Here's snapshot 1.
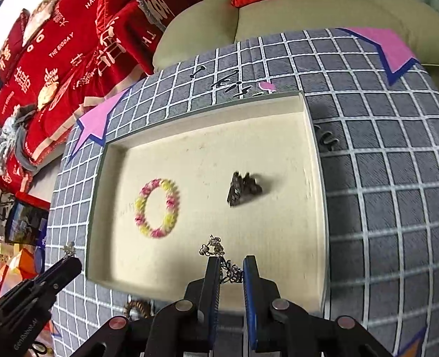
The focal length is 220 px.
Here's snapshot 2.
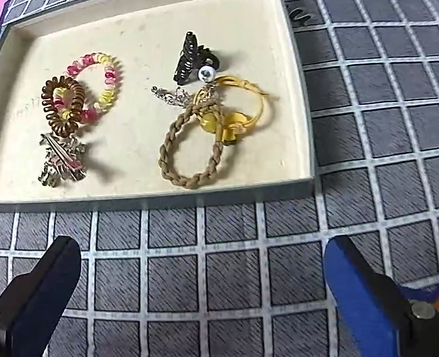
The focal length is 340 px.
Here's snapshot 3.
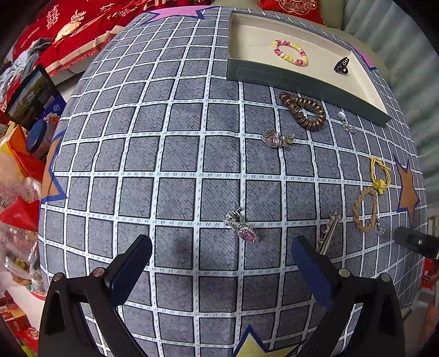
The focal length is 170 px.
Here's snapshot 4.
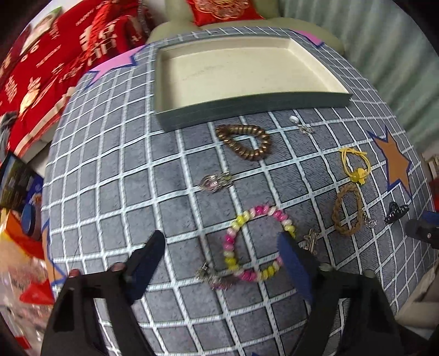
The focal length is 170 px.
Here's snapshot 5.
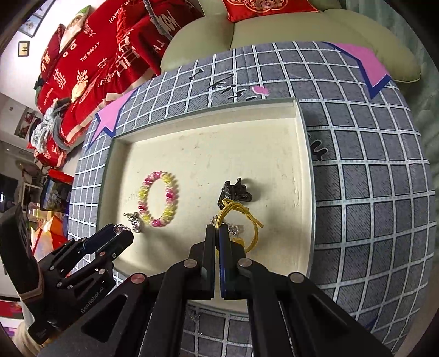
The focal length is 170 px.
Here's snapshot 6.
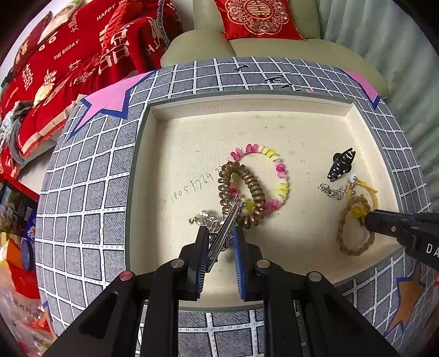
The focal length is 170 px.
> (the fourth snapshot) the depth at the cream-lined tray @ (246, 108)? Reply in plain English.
I'd say 0.184 meters.
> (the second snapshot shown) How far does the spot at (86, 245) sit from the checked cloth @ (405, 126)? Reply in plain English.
approx 0.246 meters
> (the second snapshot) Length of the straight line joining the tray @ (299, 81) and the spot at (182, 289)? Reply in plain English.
Roughly 0.154 meters.
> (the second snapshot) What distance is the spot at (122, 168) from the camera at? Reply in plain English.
Depth: 0.244 meters.
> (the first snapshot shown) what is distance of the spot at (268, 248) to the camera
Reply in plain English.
Approximately 0.192 meters.
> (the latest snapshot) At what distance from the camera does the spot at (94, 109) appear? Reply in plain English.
Looks like 0.240 meters.
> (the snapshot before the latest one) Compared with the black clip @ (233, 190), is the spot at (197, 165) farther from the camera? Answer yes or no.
yes
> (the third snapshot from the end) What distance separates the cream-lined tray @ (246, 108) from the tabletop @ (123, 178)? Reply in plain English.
Estimated: 0.166 meters.
